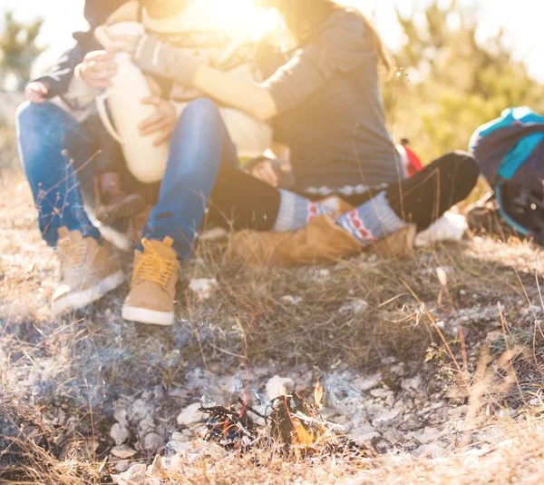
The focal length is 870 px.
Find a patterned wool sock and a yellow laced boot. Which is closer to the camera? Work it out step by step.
Patterned wool sock: pixel (372, 221), depth ≈ 201.3 cm
Yellow laced boot: pixel (153, 284), depth ≈ 179.5 cm
Depths: 179.5 < 201.3
Closer: yellow laced boot
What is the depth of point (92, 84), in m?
1.901
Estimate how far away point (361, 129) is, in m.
2.094
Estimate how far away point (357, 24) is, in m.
2.020
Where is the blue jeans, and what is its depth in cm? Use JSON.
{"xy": [74, 172], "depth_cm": 192.2}
